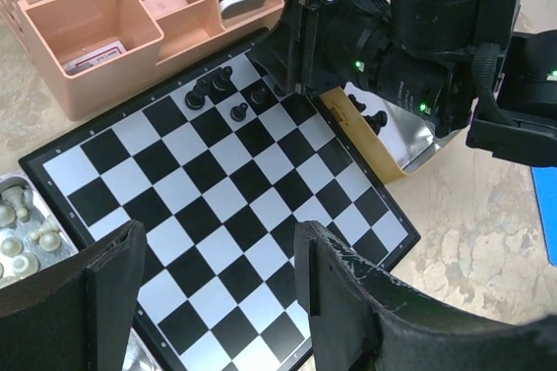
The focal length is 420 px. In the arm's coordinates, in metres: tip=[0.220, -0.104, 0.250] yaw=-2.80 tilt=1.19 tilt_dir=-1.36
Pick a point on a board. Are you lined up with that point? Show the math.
Board: at (218, 179)
Spot straight below the gripper: (149, 273)
Gap right in the picture ≈ 0.056 m
Gap up in the picture ≈ 0.085 m
Picture right, in the arm's axes = (cos(yaw), sin(yaw)) = (cos(-2.80), sin(-2.80)) = (-0.942, -0.335)
Picture up, in the arm's axes = (-sin(yaw), cos(yaw)) = (0.335, -0.942)
Move = gap right × picture right + gap up × picture up = 0.056 × (-0.942, -0.335) + 0.085 × (0.335, -0.942) = (-0.024, -0.099) m
Target = tip + move = (0.220, -0.104) + (-0.024, -0.099) = (0.196, -0.203) m
Distance to move = √((-0.024)² + (-0.099)²) = 0.102 m
Lined up (within 0.02 m)? 0.102 ≥ 0.02, so no
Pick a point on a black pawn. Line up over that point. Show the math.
Black pawn: at (239, 110)
Spot straight below the gripper: (149, 273)
Gap right in the picture ≈ 0.070 m
Gap up in the picture ≈ 0.152 m
Picture right, in the arm's axes = (cos(yaw), sin(yaw)) = (cos(-2.80), sin(-2.80)) = (-0.942, -0.335)
Picture up, in the arm's axes = (-sin(yaw), cos(yaw)) = (0.335, -0.942)
Move = gap right × picture right + gap up × picture up = 0.070 × (-0.942, -0.335) + 0.152 × (0.335, -0.942) = (-0.015, -0.167) m
Target = tip + move = (0.220, -0.104) + (-0.015, -0.167) = (0.205, -0.271) m
Distance to move = √((-0.015)² + (-0.167)²) = 0.168 m
Lined up before the move (within 0.02 m)? 0.168 ≥ 0.02, so no
